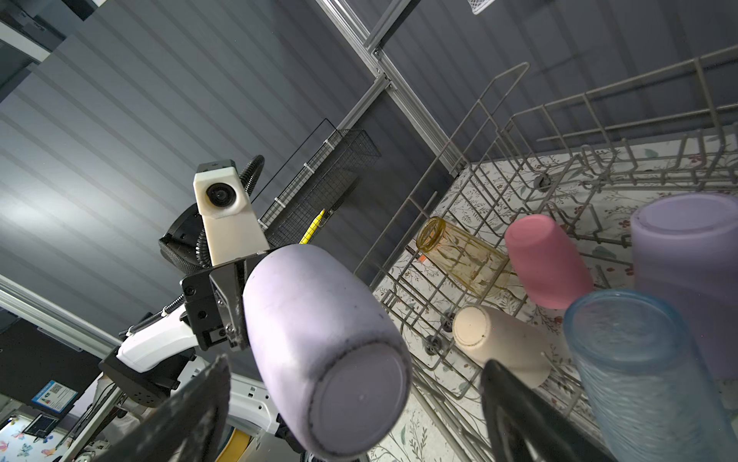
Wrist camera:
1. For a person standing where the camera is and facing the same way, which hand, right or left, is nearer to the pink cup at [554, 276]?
right
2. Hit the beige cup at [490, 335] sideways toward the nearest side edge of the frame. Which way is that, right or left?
right
